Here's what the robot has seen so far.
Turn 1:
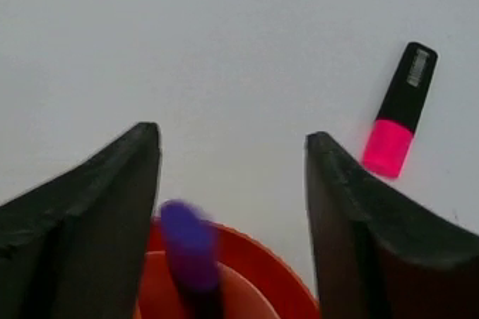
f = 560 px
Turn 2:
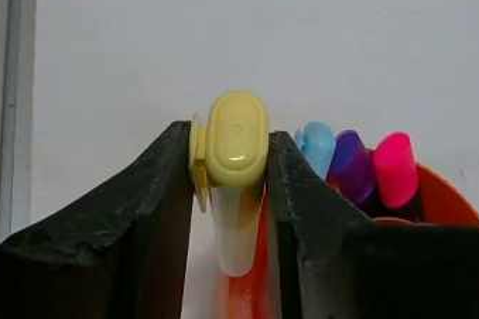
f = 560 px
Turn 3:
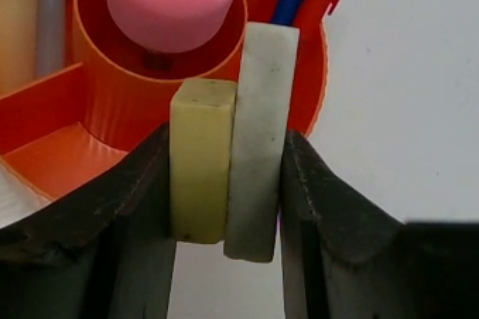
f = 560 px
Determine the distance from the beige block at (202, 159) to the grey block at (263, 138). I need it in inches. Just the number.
0.6
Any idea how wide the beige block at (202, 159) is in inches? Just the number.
0.5
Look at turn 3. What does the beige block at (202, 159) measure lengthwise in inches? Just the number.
1.5
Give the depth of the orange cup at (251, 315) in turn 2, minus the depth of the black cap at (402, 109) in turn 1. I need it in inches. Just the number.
-2.7
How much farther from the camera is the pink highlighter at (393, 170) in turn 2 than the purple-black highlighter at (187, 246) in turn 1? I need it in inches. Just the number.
2.8
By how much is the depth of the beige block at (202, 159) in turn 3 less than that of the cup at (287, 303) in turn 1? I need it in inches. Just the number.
4.4
